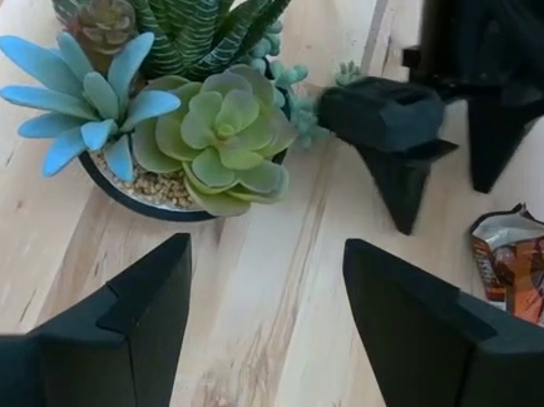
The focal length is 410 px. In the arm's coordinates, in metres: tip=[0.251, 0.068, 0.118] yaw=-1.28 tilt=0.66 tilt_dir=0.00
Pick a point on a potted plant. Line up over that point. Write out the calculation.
Potted plant: pixel (164, 98)
Going straight down, the gripper lands at: (201, 275)
Error right in the image ≈ -0.029 m
Error up in the image ≈ 0.057 m
Image right, in the arm's axes = (cos(yaw), sin(yaw)) = (cos(-1.28), sin(-1.28)) = (0.287, -0.958)
Image up, in the arm's axes = (-sin(yaw), cos(yaw)) = (0.958, 0.287)
Move = error right × image right + error up × image up = -0.029 × (0.287, -0.958) + 0.057 × (0.958, 0.287) = (0.046, 0.044) m
Target = tip + move = (0.251, 0.068) + (0.046, 0.044) = (0.297, 0.112) m
Distance to move = √(0.046² + 0.044²) = 0.064 m
Lined up before moving (within 0.02 m)? 0.064 ≥ 0.02, so no
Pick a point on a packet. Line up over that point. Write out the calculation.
Packet: pixel (529, 288)
Going straight down, the gripper lands at: (201, 275)
Error right in the image ≈ 0.207 m
Error up in the image ≈ -0.006 m
Image right, in the arm's axes = (cos(yaw), sin(yaw)) = (cos(-1.28), sin(-1.28)) = (0.287, -0.958)
Image up, in the arm's axes = (-sin(yaw), cos(yaw)) = (0.958, 0.287)
Move = error right × image right + error up × image up = 0.207 × (0.287, -0.958) + (-0.006) × (0.958, 0.287) = (0.054, -0.200) m
Target = tip + move = (0.251, 0.068) + (0.054, -0.200) = (0.305, -0.132) m
Distance to move = √(0.054² + (-0.200)²) = 0.207 m
Lined up before moving (within 0.02 m)? 0.207 ≥ 0.02, so no
